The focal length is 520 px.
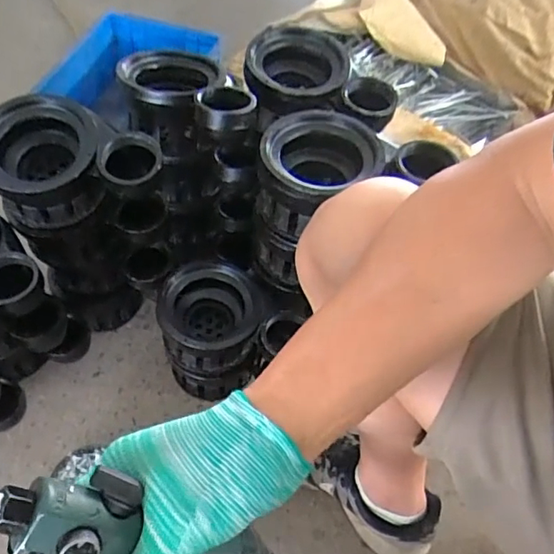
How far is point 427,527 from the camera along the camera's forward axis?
647 millimetres

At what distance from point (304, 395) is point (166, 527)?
0.325ft

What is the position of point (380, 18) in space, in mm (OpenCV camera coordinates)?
(218, -552, 1211)

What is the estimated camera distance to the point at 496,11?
3.922ft

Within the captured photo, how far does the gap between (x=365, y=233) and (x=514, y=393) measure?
16.7 centimetres

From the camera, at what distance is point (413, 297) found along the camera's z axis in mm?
318

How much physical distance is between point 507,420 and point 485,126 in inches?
38.40

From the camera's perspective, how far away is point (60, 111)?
64.5 cm

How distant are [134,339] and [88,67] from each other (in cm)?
72.0

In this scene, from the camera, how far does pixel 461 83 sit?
4.043 ft

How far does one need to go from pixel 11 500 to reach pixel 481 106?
1.25 meters

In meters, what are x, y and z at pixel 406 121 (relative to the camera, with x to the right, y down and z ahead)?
(0.260, -0.314, 1.131)

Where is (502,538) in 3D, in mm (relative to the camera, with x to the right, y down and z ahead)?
(202, 238, 468)

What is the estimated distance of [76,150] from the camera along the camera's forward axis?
0.68 metres

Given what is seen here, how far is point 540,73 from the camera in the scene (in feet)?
3.95

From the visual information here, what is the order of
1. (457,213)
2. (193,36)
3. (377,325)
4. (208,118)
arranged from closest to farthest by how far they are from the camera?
(377,325)
(457,213)
(208,118)
(193,36)

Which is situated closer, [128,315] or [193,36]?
[128,315]

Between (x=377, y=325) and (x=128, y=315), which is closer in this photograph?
(x=377, y=325)

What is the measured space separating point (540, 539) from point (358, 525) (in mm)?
337

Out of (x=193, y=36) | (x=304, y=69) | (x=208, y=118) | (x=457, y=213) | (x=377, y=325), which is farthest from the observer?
(x=193, y=36)

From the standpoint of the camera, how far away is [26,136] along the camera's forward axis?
660mm

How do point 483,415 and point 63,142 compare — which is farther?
point 63,142

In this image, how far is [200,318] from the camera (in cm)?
76.8
